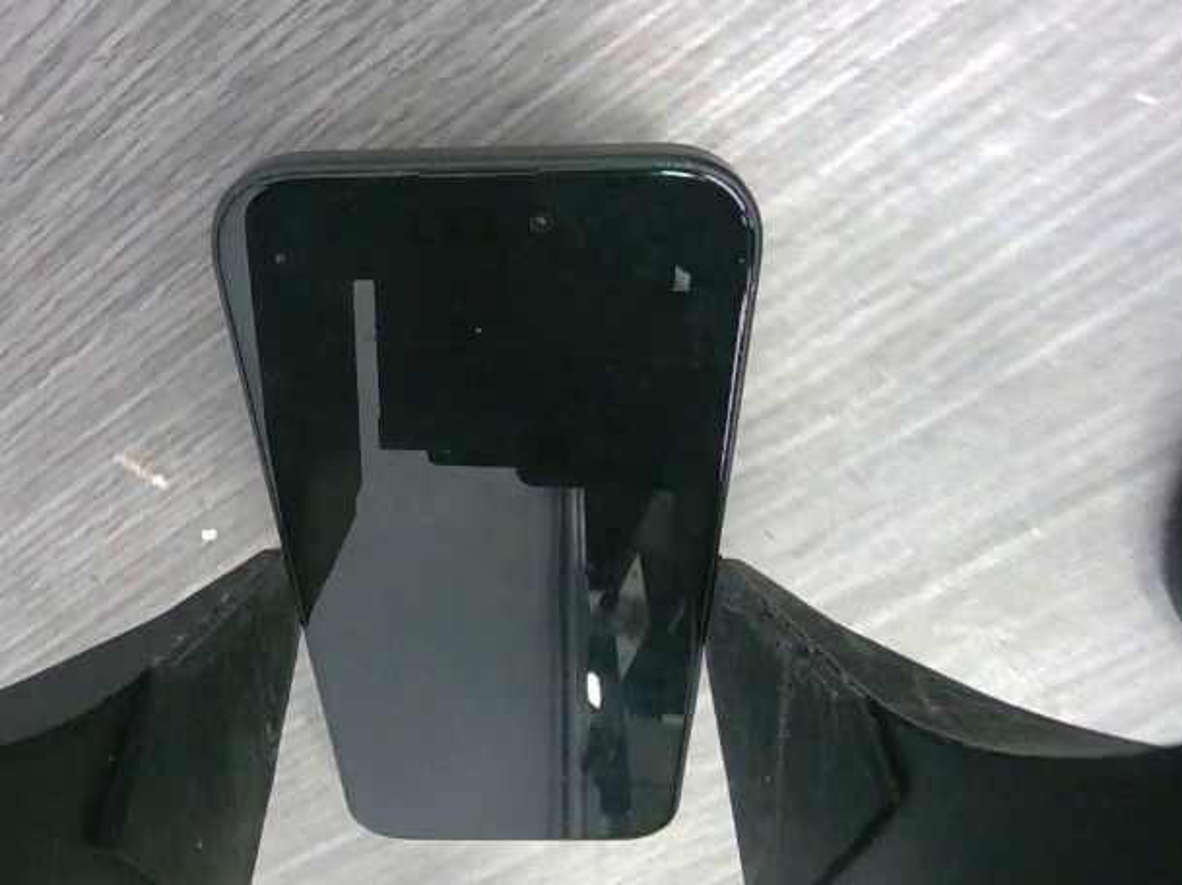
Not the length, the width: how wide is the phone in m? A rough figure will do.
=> Around 0.07 metres across.
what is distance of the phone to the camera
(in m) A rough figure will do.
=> 0.11 metres.
